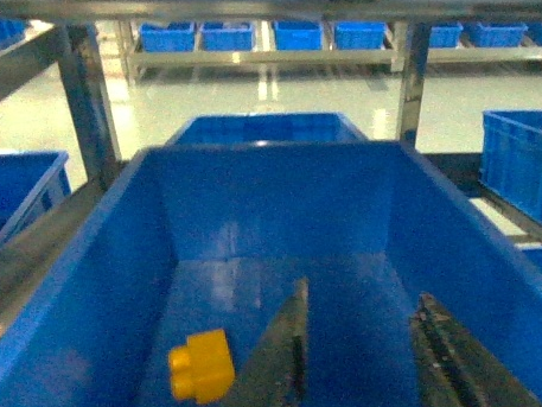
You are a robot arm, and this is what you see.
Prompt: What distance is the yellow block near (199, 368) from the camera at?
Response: Roughly 45.0 cm

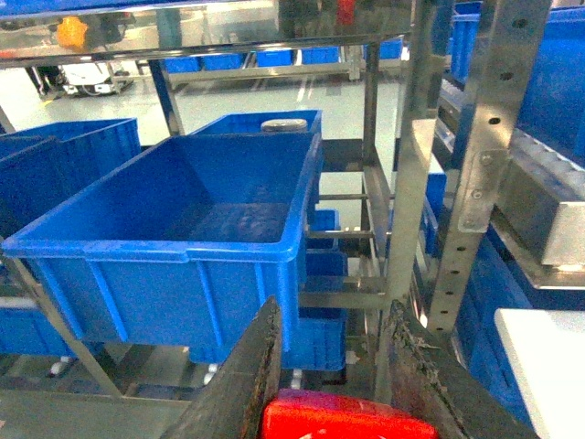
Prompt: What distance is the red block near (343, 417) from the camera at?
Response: Roughly 6.8 cm

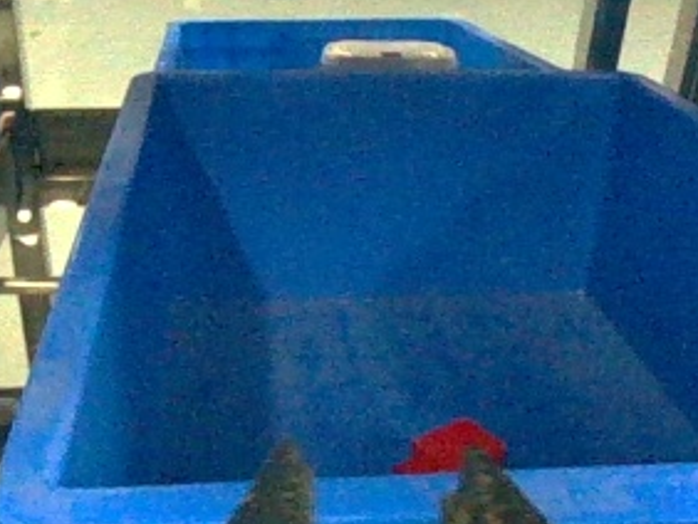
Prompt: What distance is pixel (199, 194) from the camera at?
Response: Roughly 68.7 cm

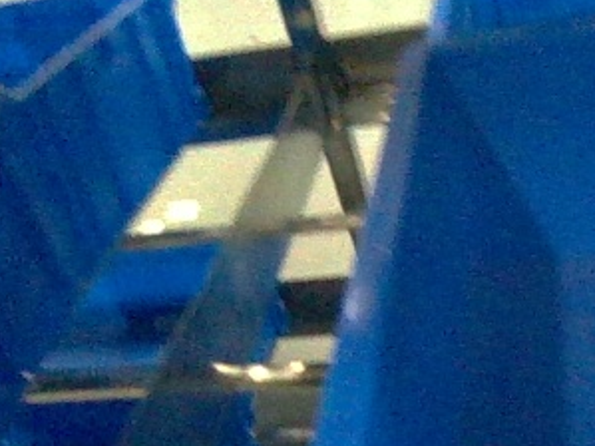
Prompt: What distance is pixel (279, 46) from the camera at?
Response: Roughly 99.6 cm

